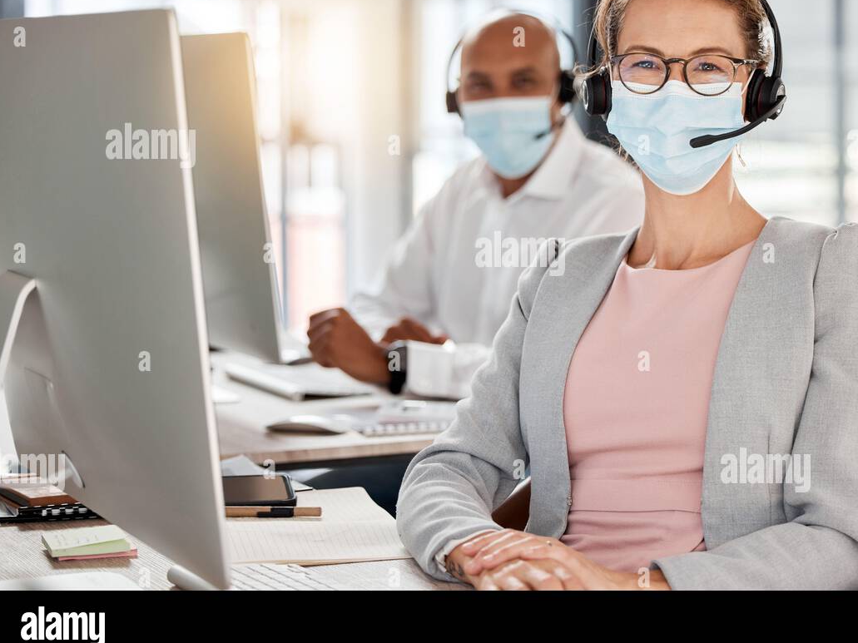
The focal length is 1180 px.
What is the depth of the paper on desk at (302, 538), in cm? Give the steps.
Opposite edges: (225, 532), (395, 522)
Actual span ~ 19.7 cm
Span in the image = sqrt((395 - 225)**2 + (532 - 522)**2) = 170 px
Distance = focal length * actual span / span in the image = 1180 * 19.7 / 170 = 136.7 cm
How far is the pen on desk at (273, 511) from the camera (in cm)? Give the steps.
Opposite edges: (224, 511), (322, 511)
Actual span ~ 12.0 cm
Span in the image = 322 - 224 = 98 px
Distance = focal length * actual span / span in the image = 1180 * 12.0 / 98 = 144.5 cm
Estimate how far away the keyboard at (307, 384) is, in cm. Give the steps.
Opposite edges: (232, 380), (365, 385)
Actual span ~ 26.4 cm
Span in the image = sqrt((365 - 232)**2 + (385 - 380)**2) = 133 px
Distance = focal length * actual span / span in the image = 1180 * 26.4 / 133 = 234.2 cm
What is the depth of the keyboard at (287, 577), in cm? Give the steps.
Opposite edges: (230, 586), (344, 586)
Actual span ~ 11.7 cm
Span in the image = 344 - 230 = 114 px
Distance = focal length * actual span / span in the image = 1180 * 11.7 / 114 = 121.1 cm
